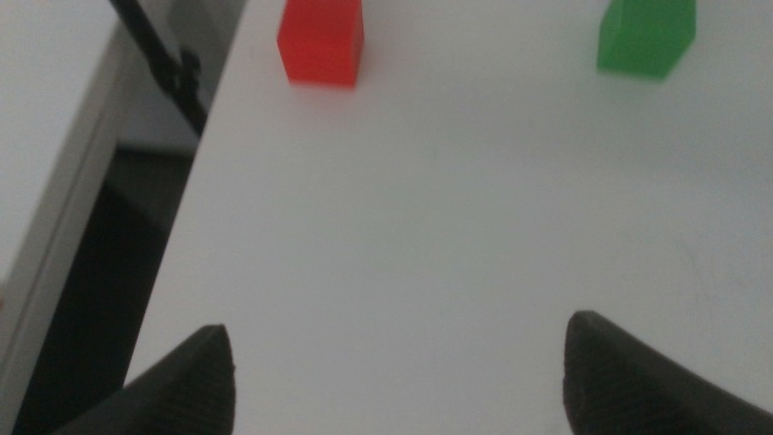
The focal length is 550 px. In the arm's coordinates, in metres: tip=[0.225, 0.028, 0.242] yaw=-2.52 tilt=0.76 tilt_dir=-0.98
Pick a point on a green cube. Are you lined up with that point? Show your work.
Green cube: pixel (646, 35)
Going straight down, the gripper lands at: (391, 413)
Offset right in the image ≈ 0.185 m
Offset up in the image ≈ 0.241 m
Image right, in the arm's axes = (cos(yaw), sin(yaw)) = (cos(-2.52), sin(-2.52)) = (-0.813, -0.582)
Image up, in the arm's axes = (-sin(yaw), cos(yaw)) = (0.582, -0.813)
Move = offset right × image right + offset up × image up = 0.185 × (-0.813, -0.582) + 0.241 × (0.582, -0.813) = (-0.010, -0.304) m
New position = tip + move = (0.225, 0.028) + (-0.010, -0.304) = (0.215, -0.276) m
Distance to move = √((-0.010)² + (-0.304)²) = 0.304 m
Lined up (within 0.02 m)? 0.304 ≥ 0.02, so no
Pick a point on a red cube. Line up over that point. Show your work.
Red cube: pixel (323, 42)
Going straight down, the gripper lands at: (391, 413)
Offset right in the image ≈ -0.039 m
Offset up in the image ≈ 0.236 m
Image right, in the arm's axes = (cos(yaw), sin(yaw)) = (cos(-2.52), sin(-2.52)) = (-0.813, -0.582)
Image up, in the arm's axes = (-sin(yaw), cos(yaw)) = (0.582, -0.813)
Move = offset right × image right + offset up × image up = -0.039 × (-0.813, -0.582) + 0.236 × (0.582, -0.813) = (0.169, -0.169) m
New position = tip + move = (0.225, 0.028) + (0.169, -0.169) = (0.394, -0.141) m
Distance to move = √(0.169² + (-0.169)²) = 0.239 m
Already lined up (within 0.02 m)? 0.239 ≥ 0.02, so no
